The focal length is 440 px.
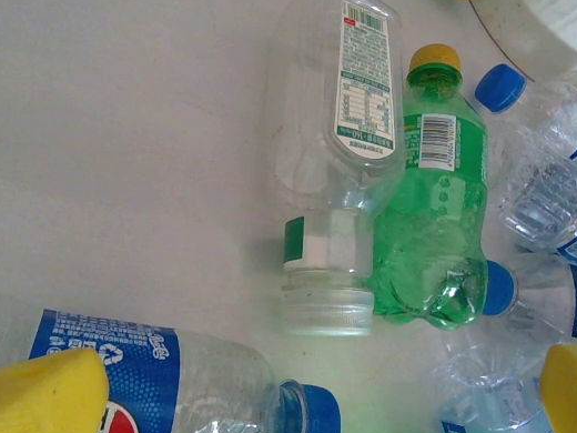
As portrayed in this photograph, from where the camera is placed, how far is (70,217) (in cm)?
18.2

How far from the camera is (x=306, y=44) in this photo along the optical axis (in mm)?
198

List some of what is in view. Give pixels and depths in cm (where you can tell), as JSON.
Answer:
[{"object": "clear white-labelled bottle", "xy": [336, 152]}, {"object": "blue-capped Pepsi bottle", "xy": [192, 390], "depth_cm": 14.4}]

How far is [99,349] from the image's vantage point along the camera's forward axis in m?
0.134

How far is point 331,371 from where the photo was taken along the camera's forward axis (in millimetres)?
216

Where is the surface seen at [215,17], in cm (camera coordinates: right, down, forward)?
(-3.9, -10.7, 23.5)

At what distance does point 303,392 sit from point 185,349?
56mm

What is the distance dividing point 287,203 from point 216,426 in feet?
0.368

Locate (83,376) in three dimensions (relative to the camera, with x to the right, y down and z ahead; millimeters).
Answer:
(-41, 32, 91)

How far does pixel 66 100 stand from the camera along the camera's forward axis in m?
0.192

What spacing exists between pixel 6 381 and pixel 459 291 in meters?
0.172

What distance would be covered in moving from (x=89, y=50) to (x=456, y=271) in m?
0.195

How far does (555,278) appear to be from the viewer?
0.232 m

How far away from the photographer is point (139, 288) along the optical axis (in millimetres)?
187

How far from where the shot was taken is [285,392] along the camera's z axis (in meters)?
0.179

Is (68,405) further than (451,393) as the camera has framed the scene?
No

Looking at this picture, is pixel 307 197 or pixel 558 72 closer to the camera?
pixel 307 197

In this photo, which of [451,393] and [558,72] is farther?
[558,72]
